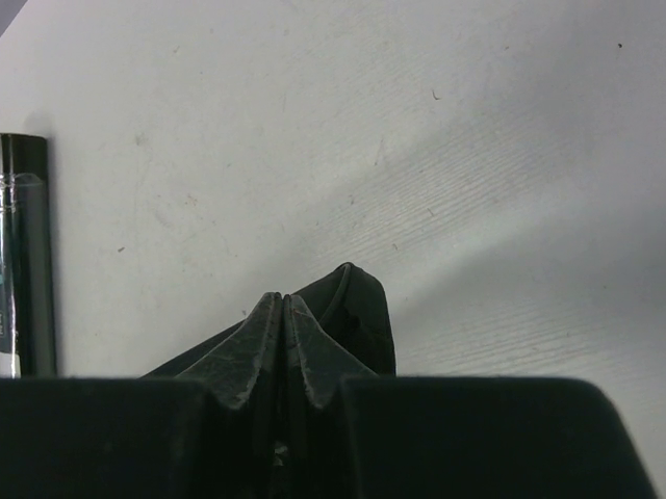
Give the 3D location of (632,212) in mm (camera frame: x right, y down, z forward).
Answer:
(184, -23, 296)

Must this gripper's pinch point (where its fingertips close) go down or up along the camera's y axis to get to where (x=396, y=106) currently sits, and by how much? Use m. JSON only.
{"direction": "up", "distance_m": 0.128}

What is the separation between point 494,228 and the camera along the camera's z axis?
0.331m

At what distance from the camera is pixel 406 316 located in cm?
36.4

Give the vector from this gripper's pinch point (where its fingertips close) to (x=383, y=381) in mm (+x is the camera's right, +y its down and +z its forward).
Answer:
(22, -8, -114)

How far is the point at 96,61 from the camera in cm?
49.5

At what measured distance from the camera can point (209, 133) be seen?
0.432 m

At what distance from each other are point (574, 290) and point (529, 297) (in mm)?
28

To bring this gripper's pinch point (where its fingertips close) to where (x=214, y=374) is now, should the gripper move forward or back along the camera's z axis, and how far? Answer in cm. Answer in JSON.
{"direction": "back", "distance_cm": 6.9}

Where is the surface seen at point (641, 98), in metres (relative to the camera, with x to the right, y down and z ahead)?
(0.185, -0.091, 0.289)

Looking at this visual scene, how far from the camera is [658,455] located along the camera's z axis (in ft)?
0.994

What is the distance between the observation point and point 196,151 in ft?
1.448

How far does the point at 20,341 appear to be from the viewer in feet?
1.728

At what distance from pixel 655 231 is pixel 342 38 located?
256 millimetres

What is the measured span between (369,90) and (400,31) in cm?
4.7

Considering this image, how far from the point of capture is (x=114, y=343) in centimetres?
52.4

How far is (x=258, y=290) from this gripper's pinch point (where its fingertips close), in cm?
28.2

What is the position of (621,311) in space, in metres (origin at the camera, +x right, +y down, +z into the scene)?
(0.183, 0.039, 0.304)

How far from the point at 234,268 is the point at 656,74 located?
0.346 metres

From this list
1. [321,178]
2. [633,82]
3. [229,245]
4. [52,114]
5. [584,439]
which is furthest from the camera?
[52,114]

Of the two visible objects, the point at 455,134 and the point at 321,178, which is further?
the point at 321,178

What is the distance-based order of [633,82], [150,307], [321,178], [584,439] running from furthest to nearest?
[150,307] → [321,178] → [633,82] → [584,439]

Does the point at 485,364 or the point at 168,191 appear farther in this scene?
the point at 168,191

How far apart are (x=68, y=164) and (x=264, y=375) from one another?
56.9cm

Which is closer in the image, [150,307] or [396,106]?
[396,106]

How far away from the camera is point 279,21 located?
1.274ft

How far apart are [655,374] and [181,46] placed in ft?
1.547
